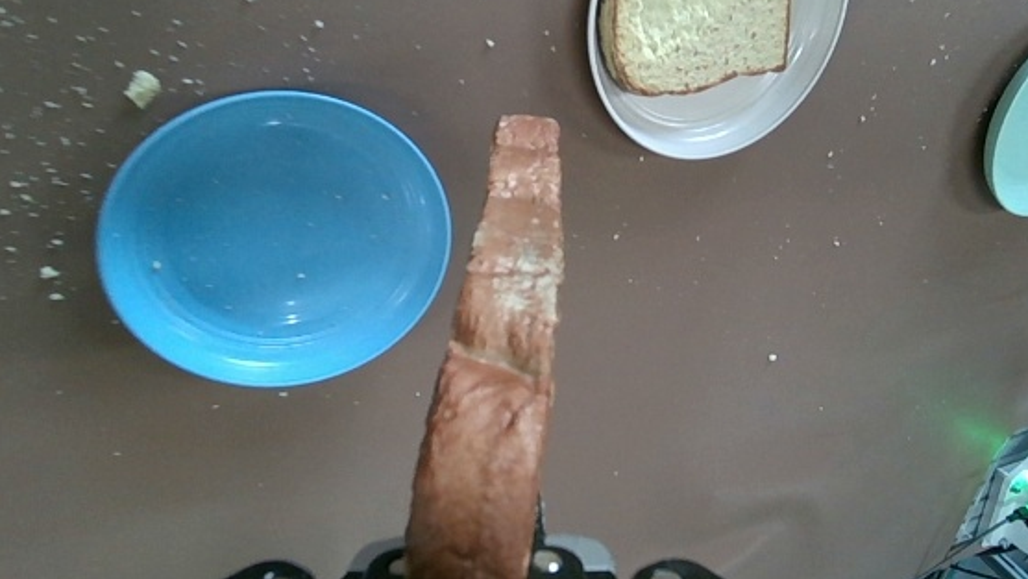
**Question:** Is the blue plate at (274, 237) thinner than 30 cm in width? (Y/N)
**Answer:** Y

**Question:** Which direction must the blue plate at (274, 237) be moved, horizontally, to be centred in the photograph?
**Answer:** Right

